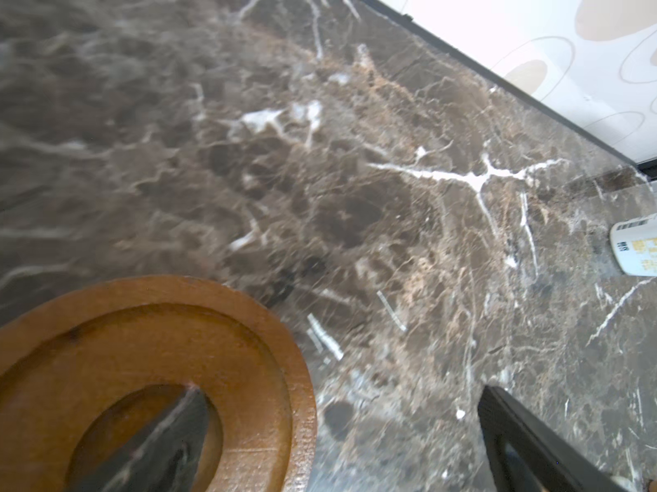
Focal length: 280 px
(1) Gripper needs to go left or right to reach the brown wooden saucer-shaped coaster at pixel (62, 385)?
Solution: Left, judging by the image.
